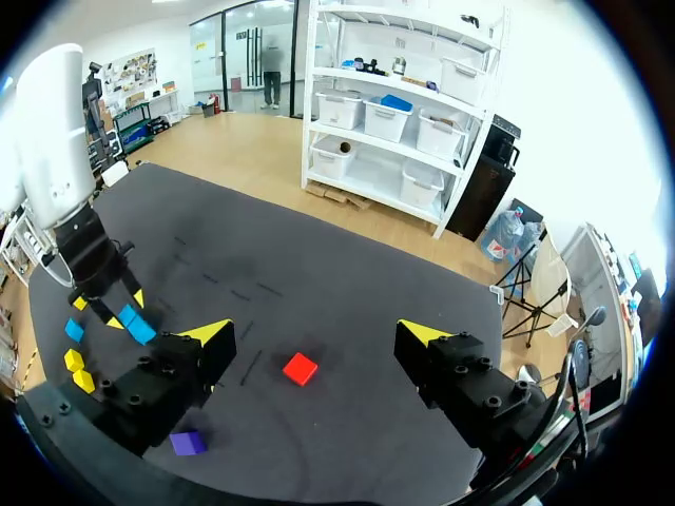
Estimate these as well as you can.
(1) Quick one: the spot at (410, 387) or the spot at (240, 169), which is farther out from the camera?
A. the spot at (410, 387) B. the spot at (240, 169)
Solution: B.
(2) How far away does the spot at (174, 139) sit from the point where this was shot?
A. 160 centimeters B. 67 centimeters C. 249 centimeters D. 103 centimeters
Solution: C.
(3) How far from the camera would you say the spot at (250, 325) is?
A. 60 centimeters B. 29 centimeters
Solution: B.
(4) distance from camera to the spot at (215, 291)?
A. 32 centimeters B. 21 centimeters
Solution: A.
